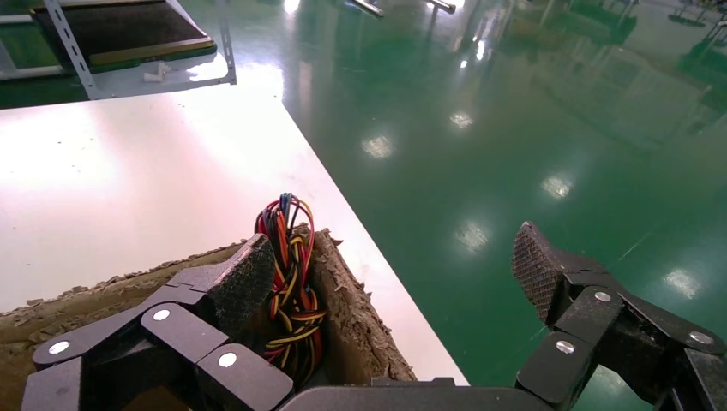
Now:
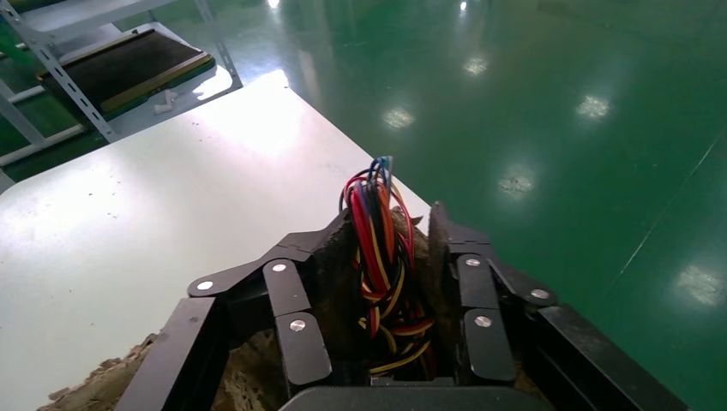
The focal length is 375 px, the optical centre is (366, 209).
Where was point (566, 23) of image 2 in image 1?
[545, 106]
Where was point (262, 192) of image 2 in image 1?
[227, 185]
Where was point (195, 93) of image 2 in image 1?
[189, 73]
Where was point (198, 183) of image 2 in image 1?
[168, 161]
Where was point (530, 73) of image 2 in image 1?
[503, 141]
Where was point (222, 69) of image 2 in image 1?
[221, 58]
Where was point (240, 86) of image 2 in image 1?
[234, 79]
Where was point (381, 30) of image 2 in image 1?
[383, 64]
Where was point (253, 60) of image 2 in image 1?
[254, 56]
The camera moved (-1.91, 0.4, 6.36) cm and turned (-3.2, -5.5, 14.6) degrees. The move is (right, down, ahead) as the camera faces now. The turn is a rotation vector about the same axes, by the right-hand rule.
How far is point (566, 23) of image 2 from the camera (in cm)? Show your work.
In image 1: (545, 106)
Lens distortion: small
With the camera's turn undone = (545, 106) rotated by (3.2, 5.5, -14.6) degrees = (558, 28)
Disparity in x = 558 - 566 = -8 px, too small to triangulate
Estimated depth: about 213.3 cm
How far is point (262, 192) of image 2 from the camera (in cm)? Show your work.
In image 1: (227, 185)
Lens distortion: small
With the camera's turn undone = (227, 185) rotated by (3.2, 5.5, -14.6) degrees = (262, 196)
Disparity in y = 196 - 192 = 4 px, too small to triangulate
Estimated depth: about 62.2 cm
